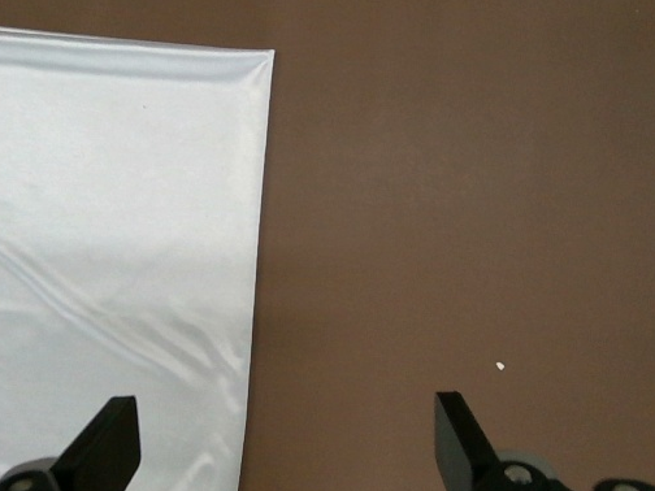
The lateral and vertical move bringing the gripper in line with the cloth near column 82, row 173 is 23 cm to the left and 6 cm up.
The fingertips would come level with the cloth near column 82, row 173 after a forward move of 37 cm.
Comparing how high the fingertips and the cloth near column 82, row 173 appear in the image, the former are lower.
